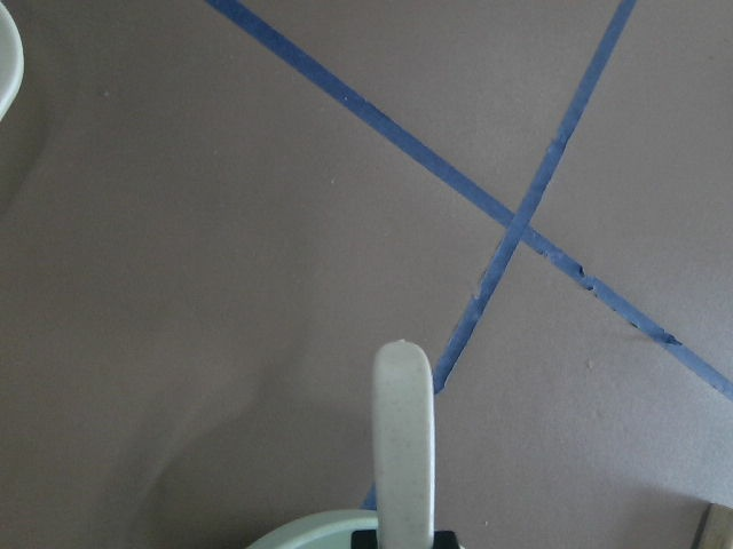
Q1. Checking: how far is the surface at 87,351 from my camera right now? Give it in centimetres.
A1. 21.5 centimetres

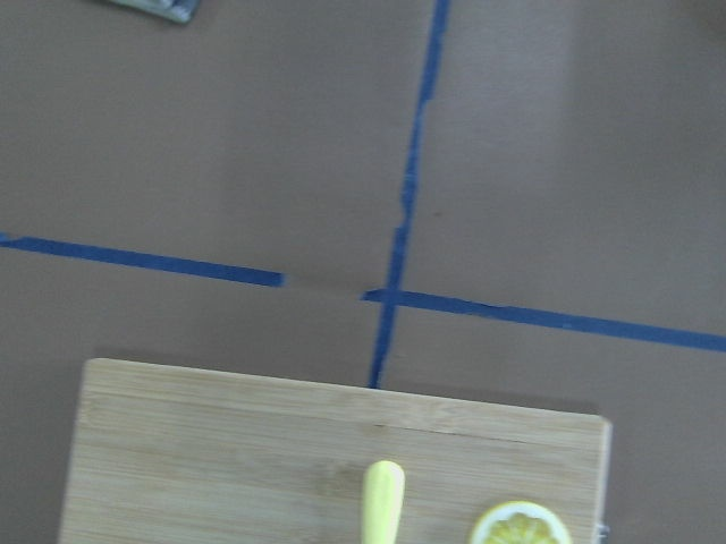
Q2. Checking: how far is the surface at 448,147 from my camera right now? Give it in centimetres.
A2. 34.6 centimetres

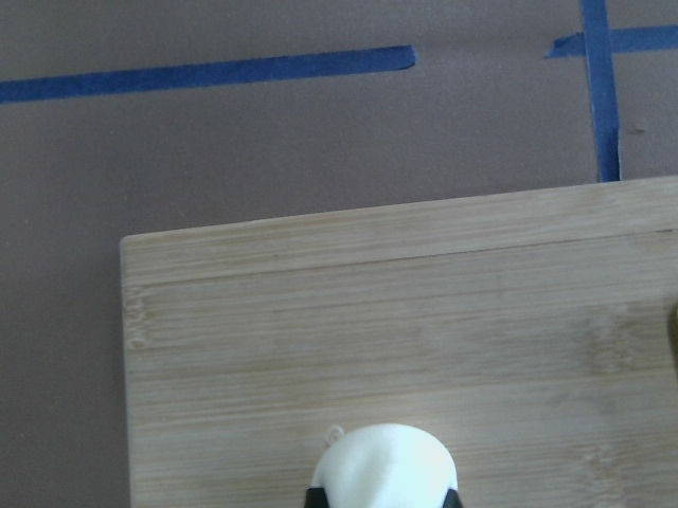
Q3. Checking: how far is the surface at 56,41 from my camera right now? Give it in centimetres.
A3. 21.0 centimetres

